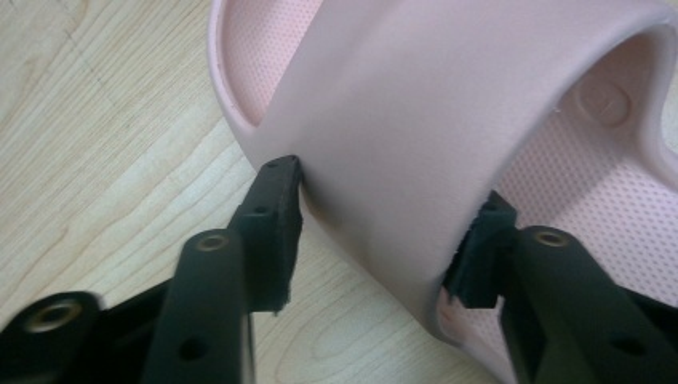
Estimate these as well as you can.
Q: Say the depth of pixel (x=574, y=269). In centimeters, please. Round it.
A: Roughly 7 centimeters from the viewpoint.
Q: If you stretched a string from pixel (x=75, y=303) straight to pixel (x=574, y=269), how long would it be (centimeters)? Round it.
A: It comes to 9 centimeters.
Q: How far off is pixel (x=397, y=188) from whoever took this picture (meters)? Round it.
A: Its depth is about 0.09 meters.
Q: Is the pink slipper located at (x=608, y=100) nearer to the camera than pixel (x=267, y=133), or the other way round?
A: That would be the pink slipper located at (x=608, y=100).
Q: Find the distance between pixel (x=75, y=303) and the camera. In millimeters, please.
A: Roughly 62 millimeters.
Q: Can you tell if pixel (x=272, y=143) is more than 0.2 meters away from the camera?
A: Nope.
